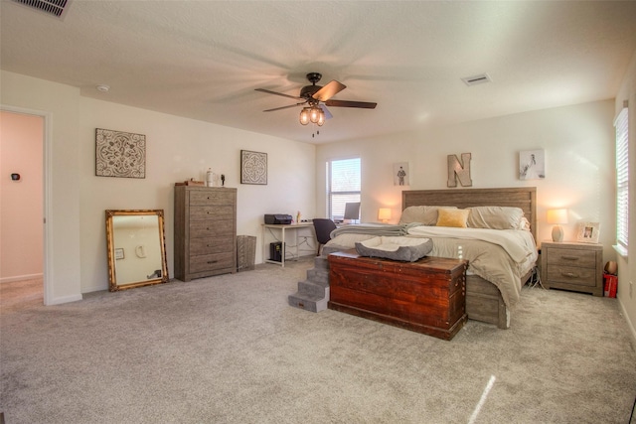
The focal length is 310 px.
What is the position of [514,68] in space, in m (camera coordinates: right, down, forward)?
(1.97, -1.44, 3.12)

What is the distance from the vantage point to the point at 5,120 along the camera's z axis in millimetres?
4637

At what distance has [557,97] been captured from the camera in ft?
13.2

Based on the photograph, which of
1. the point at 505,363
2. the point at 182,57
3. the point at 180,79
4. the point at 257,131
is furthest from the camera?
the point at 257,131

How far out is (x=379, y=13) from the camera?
2219 millimetres

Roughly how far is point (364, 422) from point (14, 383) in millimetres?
2194

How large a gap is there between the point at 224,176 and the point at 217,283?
1.89 metres

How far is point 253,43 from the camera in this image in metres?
2.65

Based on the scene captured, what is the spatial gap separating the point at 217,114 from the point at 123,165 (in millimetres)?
1507

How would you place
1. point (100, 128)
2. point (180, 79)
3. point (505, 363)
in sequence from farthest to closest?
point (100, 128) → point (180, 79) → point (505, 363)

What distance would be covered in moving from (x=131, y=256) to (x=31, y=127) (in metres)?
2.73

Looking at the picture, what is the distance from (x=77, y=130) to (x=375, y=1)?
12.2 ft

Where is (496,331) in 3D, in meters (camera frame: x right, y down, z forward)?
(1.59, 1.06, 2.77)

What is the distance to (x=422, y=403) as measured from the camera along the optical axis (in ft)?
5.76

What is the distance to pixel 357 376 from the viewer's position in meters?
2.03

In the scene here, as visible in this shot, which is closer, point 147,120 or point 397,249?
point 397,249

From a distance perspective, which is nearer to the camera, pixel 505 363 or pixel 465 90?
pixel 505 363

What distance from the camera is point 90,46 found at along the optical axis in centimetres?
272

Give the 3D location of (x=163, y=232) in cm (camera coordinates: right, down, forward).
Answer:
(-232, 31, 467)

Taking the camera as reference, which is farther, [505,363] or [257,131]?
[257,131]

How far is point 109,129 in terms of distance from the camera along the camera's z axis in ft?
13.9

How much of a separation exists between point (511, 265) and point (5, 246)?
6.66m

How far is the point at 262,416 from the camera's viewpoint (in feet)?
5.45
